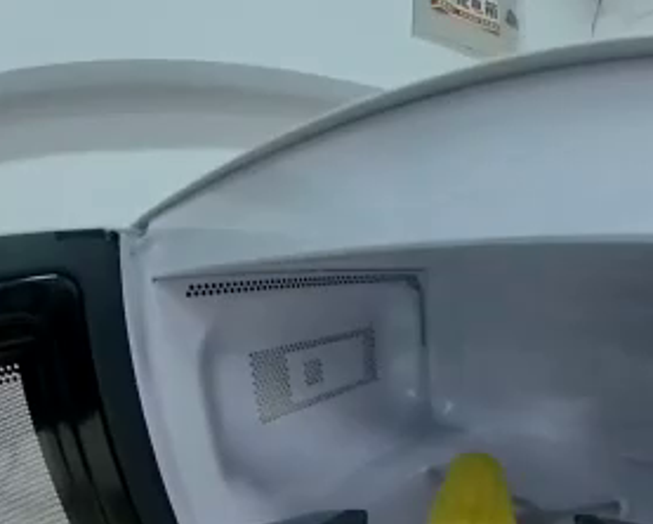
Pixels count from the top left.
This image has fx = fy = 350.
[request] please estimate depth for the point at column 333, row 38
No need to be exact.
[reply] Roughly 38 inches
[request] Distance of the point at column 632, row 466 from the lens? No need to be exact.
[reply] Roughly 7 inches
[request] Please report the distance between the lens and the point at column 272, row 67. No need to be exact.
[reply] Roughly 36 inches
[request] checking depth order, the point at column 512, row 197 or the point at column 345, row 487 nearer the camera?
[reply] The point at column 512, row 197
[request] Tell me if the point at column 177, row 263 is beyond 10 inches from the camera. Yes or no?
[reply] No
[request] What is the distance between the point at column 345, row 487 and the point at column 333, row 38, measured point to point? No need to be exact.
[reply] Roughly 41 inches
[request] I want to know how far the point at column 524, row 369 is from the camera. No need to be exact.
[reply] Roughly 12 inches
